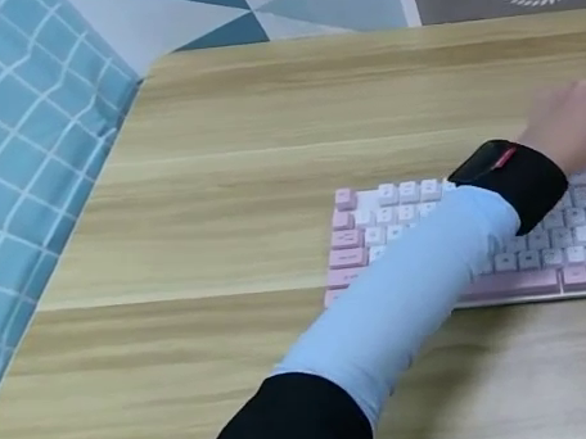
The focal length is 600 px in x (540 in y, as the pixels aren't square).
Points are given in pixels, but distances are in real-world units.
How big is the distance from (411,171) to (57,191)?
35.6 cm

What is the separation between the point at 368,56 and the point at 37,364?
0.429m

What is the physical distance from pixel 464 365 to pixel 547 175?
7.03 inches

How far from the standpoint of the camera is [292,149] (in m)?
0.634

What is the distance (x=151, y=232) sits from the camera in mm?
635

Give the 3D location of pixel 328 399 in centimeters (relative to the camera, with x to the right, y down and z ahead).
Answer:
(1.8, 9.2, 30.2)

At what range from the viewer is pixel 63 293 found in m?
0.631

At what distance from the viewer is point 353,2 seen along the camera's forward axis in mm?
673

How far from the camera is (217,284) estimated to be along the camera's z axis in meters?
0.573

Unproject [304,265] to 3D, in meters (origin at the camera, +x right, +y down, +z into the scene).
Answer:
(0.011, 0.044, 0.552)

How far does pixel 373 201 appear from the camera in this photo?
0.539 meters

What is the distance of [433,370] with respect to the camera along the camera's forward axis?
46.6 centimetres

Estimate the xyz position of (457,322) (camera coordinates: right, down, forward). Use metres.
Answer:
(0.124, 0.092, 0.470)

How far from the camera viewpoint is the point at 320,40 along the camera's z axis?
72.5 centimetres

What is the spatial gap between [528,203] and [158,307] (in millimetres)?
339

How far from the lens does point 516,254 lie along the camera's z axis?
18.16 inches
